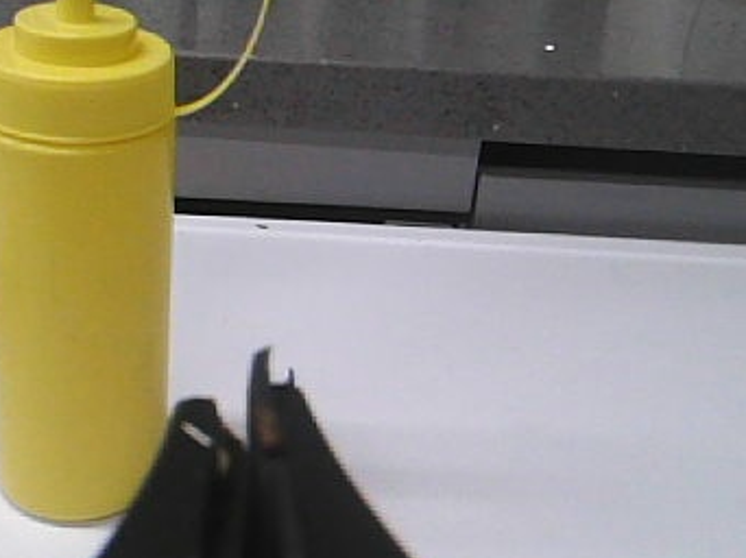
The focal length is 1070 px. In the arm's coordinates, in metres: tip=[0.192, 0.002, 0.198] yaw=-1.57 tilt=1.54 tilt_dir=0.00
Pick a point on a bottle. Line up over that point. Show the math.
Bottle: pixel (77, 81)
Spot straight below the gripper: below the image
Gap right in the image ≈ -0.047 m
Gap up in the image ≈ 0.203 m
Image right, in the arm's axes = (cos(yaw), sin(yaw)) = (cos(-1.57), sin(-1.57)) = (0.001, -1.000)
Image up, in the arm's axes = (-sin(yaw), cos(yaw)) = (1.000, 0.001)
Move = gap right × image right + gap up × image up = -0.047 × (0.001, -1.000) + 0.203 × (1.000, 0.001) = (0.203, 0.047) m
Goal = tip + move = (0.192, 0.002) + (0.203, 0.047) = (0.395, 0.049) m
Length of the move = √(0.203² + 0.047²) = 0.208 m
Lined up already (within 0.02 m)? 0.208 ≥ 0.02, so no
